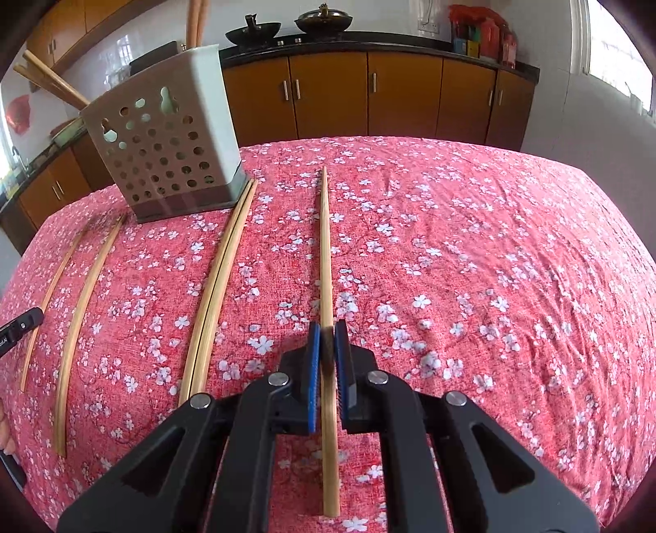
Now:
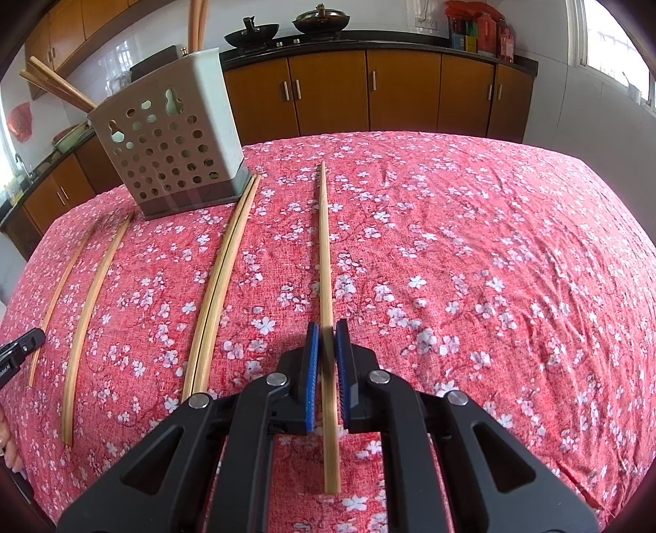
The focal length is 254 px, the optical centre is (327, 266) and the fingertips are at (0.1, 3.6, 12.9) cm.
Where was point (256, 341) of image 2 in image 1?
[253, 361]
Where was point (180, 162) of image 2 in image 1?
[174, 164]
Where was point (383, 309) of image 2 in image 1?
[387, 331]
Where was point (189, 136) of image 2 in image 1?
[184, 137]
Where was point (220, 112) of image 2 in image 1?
[218, 112]
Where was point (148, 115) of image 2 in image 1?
[142, 114]
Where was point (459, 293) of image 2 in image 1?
[464, 314]
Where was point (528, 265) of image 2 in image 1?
[532, 284]
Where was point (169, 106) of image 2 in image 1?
[164, 105]
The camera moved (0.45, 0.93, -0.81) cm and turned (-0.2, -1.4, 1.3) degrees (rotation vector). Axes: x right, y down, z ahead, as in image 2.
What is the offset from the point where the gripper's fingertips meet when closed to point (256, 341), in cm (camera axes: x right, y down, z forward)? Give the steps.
Same point in image 1: (253, 361)
Lens distortion: too large to triangulate
Estimated depth ~ 13.3 cm
Right of the camera ~ -3.9 cm
Down from the camera ~ 4.2 cm
From the fingertips = (right, down, depth) - fingertips = (-3.9, 4.2, 13.3) - (0.1, 3.6, 12.9) = (-4.0, 0.6, 0.4) cm
Between the fingers? maybe
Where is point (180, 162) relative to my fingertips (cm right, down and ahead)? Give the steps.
Same point in image 1: (174, 164)
Lens distortion: too large to triangulate
Estimated depth ~ 18.7 cm
Right of the camera ~ -13.3 cm
Down from the camera ~ -9.4 cm
From the fingertips = (right, down, depth) - fingertips = (-13.3, -9.4, 18.7) - (0.1, 3.6, 12.9) = (-13.4, -13.0, 5.8) cm
Between the fingers? no
